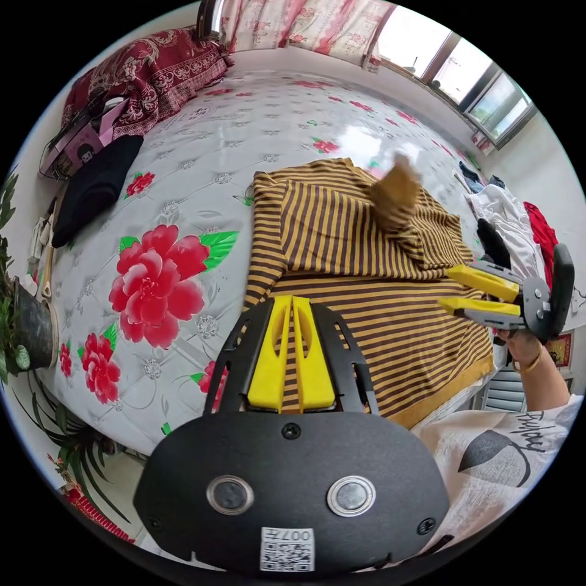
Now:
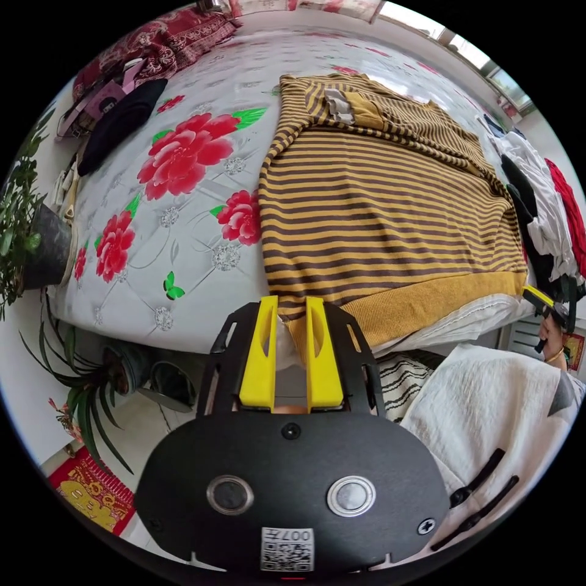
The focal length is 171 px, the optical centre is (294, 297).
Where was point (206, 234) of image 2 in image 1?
[191, 399]
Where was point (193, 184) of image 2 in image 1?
[169, 340]
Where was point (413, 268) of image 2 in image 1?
hidden
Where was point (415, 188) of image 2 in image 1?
[384, 333]
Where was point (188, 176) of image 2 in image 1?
[162, 327]
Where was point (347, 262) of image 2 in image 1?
hidden
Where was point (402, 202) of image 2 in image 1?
[368, 357]
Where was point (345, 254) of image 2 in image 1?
hidden
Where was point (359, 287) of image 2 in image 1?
hidden
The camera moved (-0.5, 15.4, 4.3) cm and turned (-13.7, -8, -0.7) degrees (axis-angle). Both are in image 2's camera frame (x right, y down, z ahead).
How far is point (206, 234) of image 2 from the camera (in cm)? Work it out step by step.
In image 1: (191, 399)
Lens distortion: too large to triangulate
Depth ≈ 17.3 cm
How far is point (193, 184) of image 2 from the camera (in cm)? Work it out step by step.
In image 1: (169, 340)
Lens distortion: too large to triangulate
Depth ≈ 17.3 cm
